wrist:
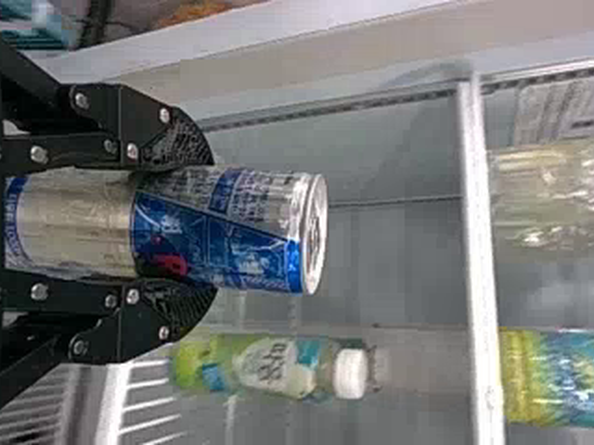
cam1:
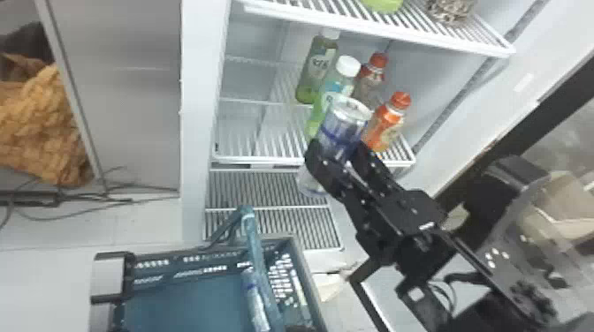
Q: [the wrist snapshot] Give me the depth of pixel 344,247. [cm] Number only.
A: 64.9
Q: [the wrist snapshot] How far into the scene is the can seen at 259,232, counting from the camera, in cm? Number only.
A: 15.5
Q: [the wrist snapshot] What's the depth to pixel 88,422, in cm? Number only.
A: 75.3
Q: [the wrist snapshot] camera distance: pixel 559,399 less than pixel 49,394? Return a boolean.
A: True
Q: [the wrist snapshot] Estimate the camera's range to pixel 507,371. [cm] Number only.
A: 25.7
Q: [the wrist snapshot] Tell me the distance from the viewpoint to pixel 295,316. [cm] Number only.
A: 64.4
